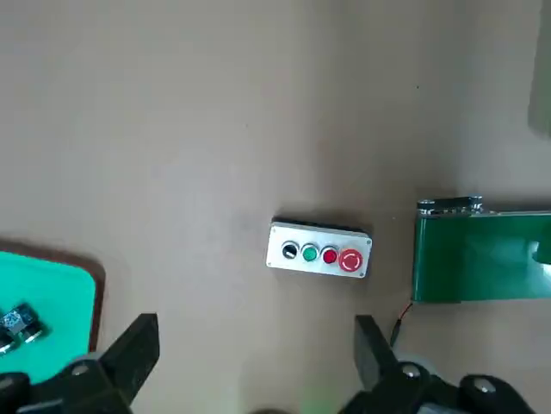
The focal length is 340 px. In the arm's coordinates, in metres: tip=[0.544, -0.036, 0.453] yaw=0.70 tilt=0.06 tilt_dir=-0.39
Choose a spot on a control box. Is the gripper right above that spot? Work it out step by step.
Control box: pixel (305, 247)
Going straight down, the gripper lands at: (269, 194)
Gap right in the image: about 0.059 m
Gap up in the image: about -0.079 m
Image right, in the arm's axes = (cos(yaw), sin(yaw)) = (cos(0.70), sin(0.70)) = (0.765, 0.644)
Image up, in the arm's axes = (-sin(yaw), cos(yaw)) = (-0.644, 0.765)
Move = gap right * image right + gap up * image up = 0.059 * (0.765, 0.644) + (-0.079) * (-0.644, 0.765) = (0.096, -0.022) m
Target = tip + move = (0.544, -0.036) + (0.096, -0.022) = (0.640, -0.058) m
Length of the move = sqrt(0.096^2 + (-0.022)^2) = 0.098 m
Lined up (within 0.02 m)? 0.098 >= 0.02, so no
